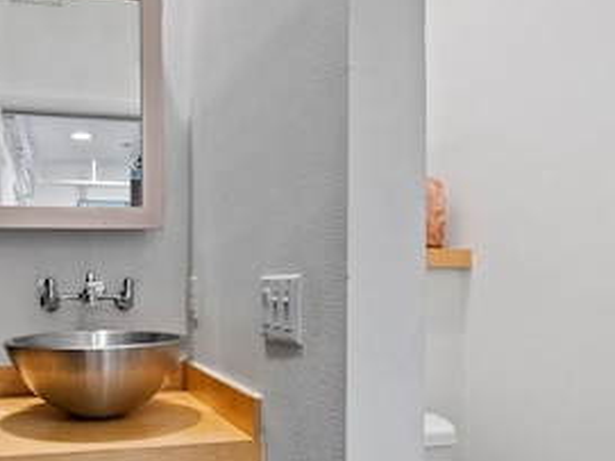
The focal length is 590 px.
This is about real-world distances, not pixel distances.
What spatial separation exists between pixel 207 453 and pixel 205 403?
36 centimetres

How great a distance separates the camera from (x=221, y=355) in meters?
1.40

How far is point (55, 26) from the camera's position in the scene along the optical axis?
1.57 metres

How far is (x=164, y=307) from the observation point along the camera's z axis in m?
1.68

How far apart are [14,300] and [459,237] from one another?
1489mm

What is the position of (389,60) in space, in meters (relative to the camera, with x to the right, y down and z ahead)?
(0.10, -0.23, 0.89)

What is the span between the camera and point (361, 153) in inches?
34.1

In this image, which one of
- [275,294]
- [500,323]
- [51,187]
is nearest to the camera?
[275,294]

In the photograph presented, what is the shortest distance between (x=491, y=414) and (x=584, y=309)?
1.53 feet

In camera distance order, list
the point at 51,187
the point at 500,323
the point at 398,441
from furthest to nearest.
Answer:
1. the point at 500,323
2. the point at 51,187
3. the point at 398,441

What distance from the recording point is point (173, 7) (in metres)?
1.76

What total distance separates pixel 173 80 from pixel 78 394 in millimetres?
993

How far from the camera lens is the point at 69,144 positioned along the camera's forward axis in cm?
157

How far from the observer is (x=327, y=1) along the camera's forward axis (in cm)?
93

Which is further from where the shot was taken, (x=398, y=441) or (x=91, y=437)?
(x=91, y=437)

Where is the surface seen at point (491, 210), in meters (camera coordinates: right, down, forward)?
(0.55, -0.05, 2.08)

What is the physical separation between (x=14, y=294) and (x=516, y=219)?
4.93 ft

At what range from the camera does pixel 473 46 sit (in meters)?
2.20

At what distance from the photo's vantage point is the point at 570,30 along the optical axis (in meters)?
1.86

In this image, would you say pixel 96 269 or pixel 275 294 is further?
pixel 96 269

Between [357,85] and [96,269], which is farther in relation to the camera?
[96,269]

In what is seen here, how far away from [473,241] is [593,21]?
69 centimetres

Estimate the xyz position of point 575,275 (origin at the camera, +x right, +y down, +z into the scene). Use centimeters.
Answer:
(69, 14, 179)
